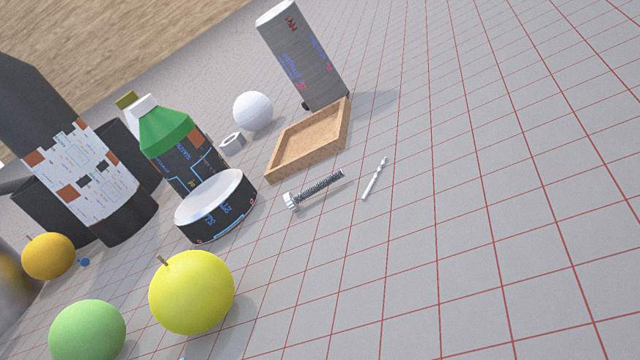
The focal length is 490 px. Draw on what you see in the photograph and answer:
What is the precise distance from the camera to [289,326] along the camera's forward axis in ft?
1.01

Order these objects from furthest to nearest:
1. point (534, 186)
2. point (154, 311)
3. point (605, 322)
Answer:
point (154, 311) → point (534, 186) → point (605, 322)

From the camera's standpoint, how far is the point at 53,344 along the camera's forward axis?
37.2cm

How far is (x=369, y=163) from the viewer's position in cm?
42.7

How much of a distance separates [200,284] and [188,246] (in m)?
0.19

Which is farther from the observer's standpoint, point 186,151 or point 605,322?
point 186,151

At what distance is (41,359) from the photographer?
1.600 ft

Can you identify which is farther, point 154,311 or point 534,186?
point 154,311

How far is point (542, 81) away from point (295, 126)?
0.969 ft

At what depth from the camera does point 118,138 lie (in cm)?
74.7

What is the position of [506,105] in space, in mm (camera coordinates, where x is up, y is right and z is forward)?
(57, 143, 377)

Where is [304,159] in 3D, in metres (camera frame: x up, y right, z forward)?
(0.021, -0.016, 0.495)

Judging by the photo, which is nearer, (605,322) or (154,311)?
(605,322)

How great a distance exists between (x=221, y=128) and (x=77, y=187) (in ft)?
0.97

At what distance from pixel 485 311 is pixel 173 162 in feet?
1.30

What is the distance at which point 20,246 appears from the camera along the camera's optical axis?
1026 mm

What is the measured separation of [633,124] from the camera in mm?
280

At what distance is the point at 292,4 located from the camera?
546mm

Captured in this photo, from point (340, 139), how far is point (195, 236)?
0.17 metres

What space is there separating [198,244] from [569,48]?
37.4 centimetres

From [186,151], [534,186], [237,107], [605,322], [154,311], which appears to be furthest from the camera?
[237,107]

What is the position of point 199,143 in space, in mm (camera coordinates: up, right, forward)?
(41, -135, 552)

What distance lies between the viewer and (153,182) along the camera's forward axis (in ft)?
2.56
